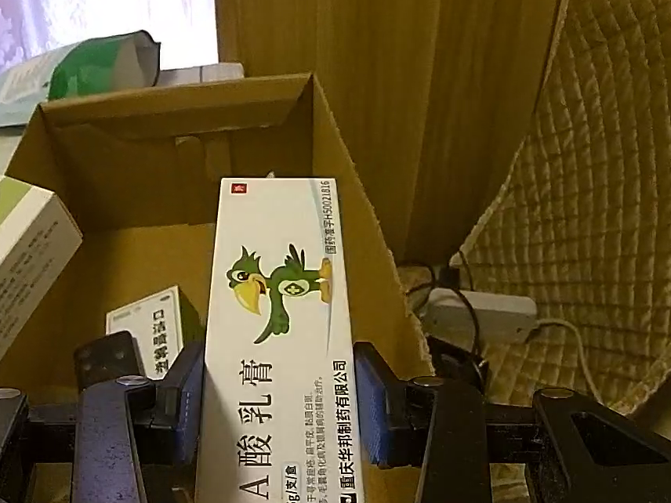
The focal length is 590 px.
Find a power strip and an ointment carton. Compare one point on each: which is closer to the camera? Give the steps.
Power strip: at (478, 309), depth ≈ 73.6 cm
Ointment carton: at (282, 340), depth ≈ 13.6 cm
Depths: 13.6 < 73.6
Answer: ointment carton
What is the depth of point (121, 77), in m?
0.587
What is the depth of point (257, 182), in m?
0.172
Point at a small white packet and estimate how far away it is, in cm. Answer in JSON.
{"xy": [153, 332], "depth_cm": 34.8}
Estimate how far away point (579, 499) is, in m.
0.058
